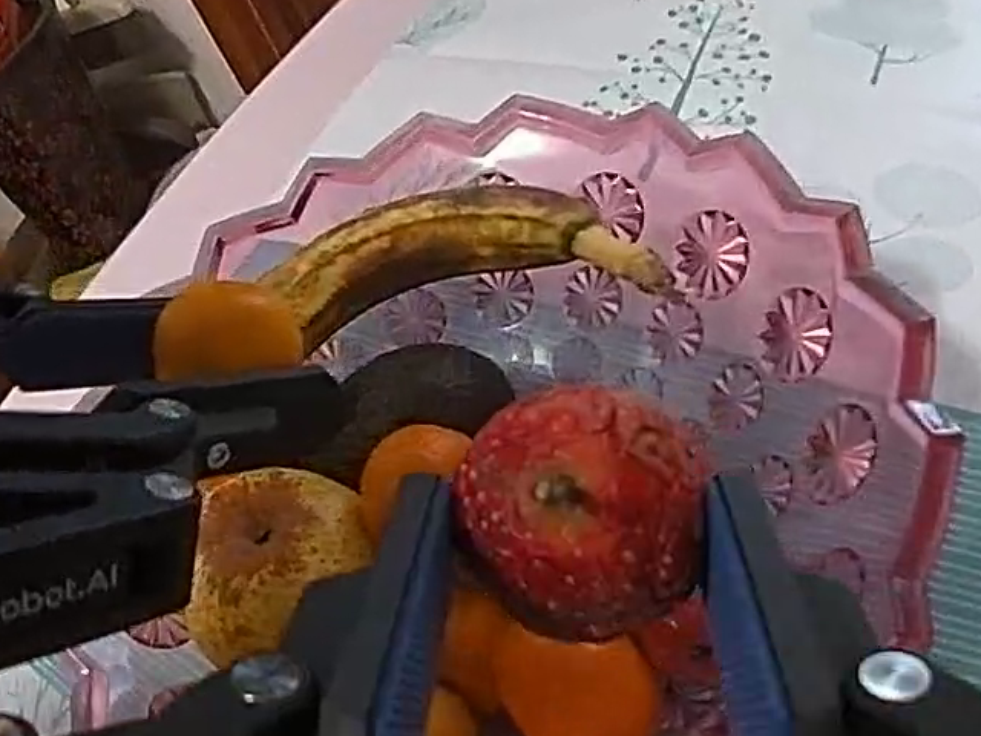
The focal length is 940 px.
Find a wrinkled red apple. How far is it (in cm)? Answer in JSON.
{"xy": [575, 496], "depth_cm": 10.8}
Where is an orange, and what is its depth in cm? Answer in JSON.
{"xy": [584, 703], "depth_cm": 21.0}
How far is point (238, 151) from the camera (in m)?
0.486
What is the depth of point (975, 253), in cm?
33.5
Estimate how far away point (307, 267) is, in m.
0.296
